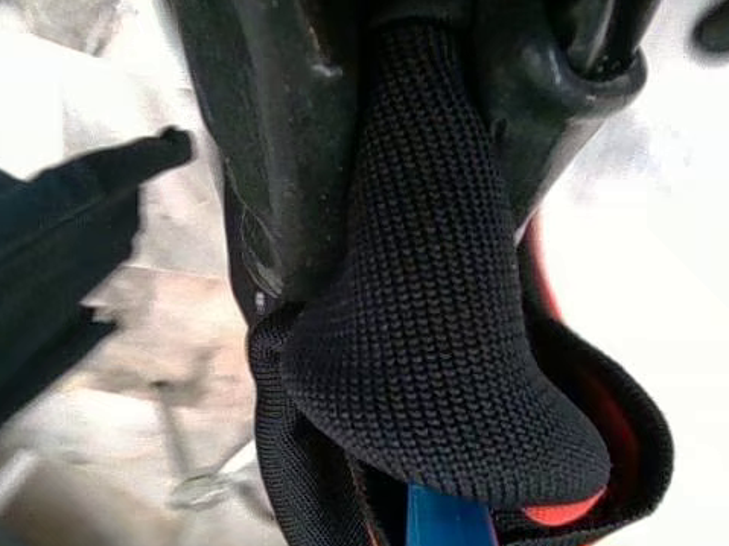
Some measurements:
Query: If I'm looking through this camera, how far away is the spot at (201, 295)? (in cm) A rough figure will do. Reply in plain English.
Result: In this image, the depth of the spot at (201, 295) is roughly 96 centimeters.
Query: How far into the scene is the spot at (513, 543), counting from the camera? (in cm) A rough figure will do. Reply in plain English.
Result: The spot at (513, 543) sits 7 centimeters from the camera.
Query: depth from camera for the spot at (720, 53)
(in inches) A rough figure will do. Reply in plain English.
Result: In this image, the depth of the spot at (720, 53) is roughly 28 inches.
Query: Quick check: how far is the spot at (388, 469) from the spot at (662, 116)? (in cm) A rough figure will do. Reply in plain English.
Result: The estimated distance from the spot at (662, 116) to the spot at (388, 469) is 80 centimeters.
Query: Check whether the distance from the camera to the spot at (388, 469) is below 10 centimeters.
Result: yes
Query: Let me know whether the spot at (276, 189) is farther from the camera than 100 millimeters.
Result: no
